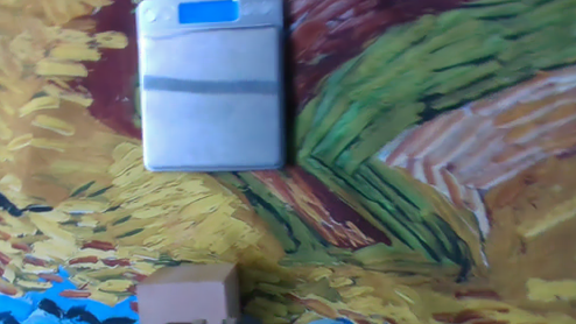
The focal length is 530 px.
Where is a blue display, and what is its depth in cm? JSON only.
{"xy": [206, 12], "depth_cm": 36.6}
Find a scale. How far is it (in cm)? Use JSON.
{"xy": [209, 35], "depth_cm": 36.5}
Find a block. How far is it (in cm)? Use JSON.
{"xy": [188, 293], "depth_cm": 33.0}
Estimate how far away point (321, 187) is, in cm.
36.8
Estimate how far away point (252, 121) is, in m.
0.362
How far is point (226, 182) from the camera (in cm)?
37.9
